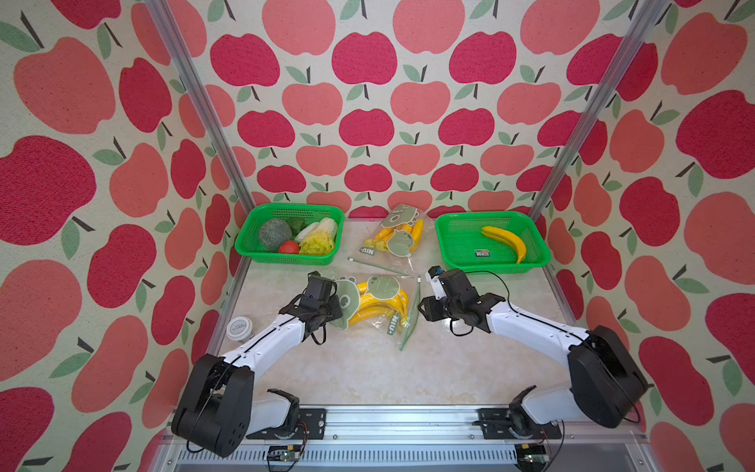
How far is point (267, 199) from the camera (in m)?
1.20
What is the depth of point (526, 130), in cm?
97.4
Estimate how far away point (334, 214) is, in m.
1.14
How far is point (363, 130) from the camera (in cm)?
97.9
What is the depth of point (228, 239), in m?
1.06
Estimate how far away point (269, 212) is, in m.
1.18
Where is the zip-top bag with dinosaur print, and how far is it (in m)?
(377, 301), 0.884 m
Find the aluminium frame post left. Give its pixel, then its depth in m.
(218, 129), 0.942 m
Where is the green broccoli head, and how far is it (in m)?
(273, 232), 1.048 m
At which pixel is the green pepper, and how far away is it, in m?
(296, 224), 1.150 m
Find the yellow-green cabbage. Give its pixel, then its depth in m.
(317, 238), 1.028 m
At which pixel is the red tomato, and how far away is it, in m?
(290, 247), 1.058 m
